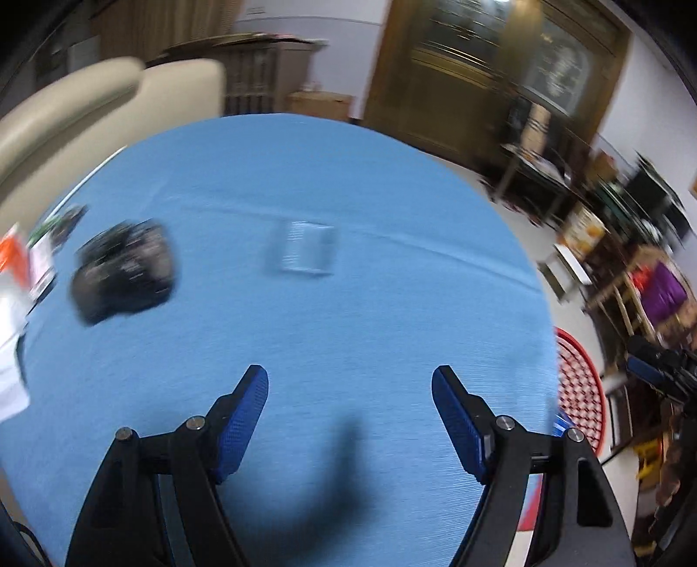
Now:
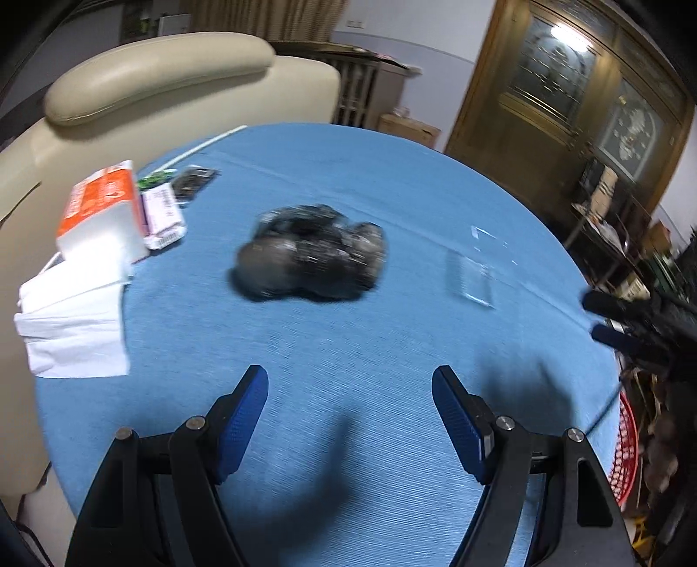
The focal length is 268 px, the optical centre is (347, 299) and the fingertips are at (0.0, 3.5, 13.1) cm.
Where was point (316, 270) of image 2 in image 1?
[114, 285]
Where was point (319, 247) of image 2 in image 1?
[114, 264]
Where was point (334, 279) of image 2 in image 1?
[130, 290]
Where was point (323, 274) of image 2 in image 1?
[119, 288]
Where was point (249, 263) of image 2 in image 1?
[77, 293]
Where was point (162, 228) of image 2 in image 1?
[39, 278]
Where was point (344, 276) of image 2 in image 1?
[137, 285]
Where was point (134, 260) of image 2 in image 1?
[27, 311]
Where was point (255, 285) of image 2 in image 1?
[88, 310]
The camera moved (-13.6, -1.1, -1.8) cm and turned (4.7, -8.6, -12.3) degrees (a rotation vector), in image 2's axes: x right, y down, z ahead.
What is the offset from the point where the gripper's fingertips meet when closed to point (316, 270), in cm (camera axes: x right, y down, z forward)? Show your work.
Match in image 1: (114, 285)
Lens distortion: too large to triangulate
Estimated depth ~ 20.7 cm
Right of the camera = (x - centre x) * depth / focal length = (316 - 347) * 20.7 / 268 = -2.4 cm
Down from the camera = (y - centre y) * depth / focal length = (270 - 299) * 20.7 / 268 = -2.2 cm
From the fingertips = (right, down, depth) - fingertips = (-2.4, -2.2, 20.7) - (0.0, 3.5, 13.1) = (-2.4, -5.7, 7.6) cm
Between the fingers? no
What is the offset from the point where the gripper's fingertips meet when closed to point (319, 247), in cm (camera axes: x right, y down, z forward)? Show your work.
Match in image 1: (114, 264)
Lens distortion: too large to triangulate
Estimated depth ~ 20.6 cm
Right of the camera = (x - centre x) * depth / focal length = (319 - 347) * 20.6 / 268 = -2.2 cm
Down from the camera = (y - centre y) * depth / focal length = (247 - 299) * 20.6 / 268 = -4.0 cm
From the fingertips = (right, down, depth) - fingertips = (-2.2, -4.0, 20.6) - (0.0, 3.5, 13.1) = (-2.2, -7.5, 7.5) cm
Between the fingers? no
